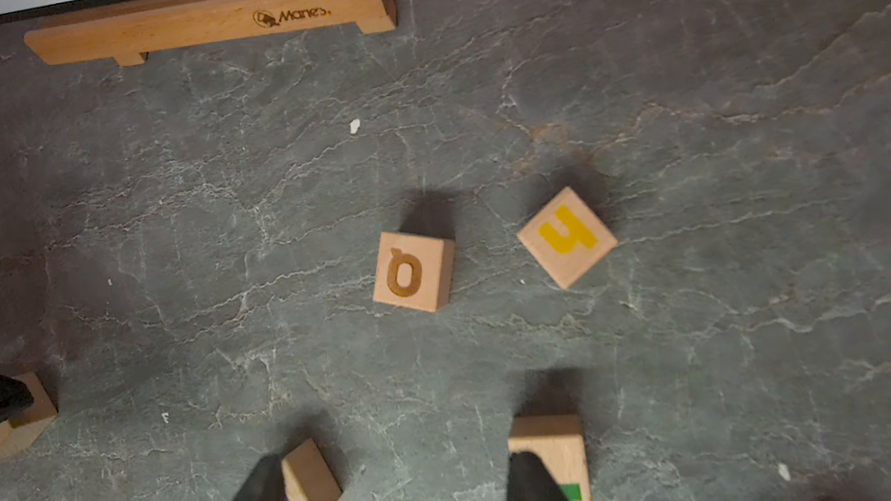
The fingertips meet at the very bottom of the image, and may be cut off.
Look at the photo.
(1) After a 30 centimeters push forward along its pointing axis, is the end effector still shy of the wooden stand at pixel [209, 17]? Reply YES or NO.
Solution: NO.
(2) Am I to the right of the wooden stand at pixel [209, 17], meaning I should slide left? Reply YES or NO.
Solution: YES.
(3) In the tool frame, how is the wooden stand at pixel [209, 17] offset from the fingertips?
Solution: Left: 8.6 centimeters, up: 3.6 centimeters, forward: 19.8 centimeters.
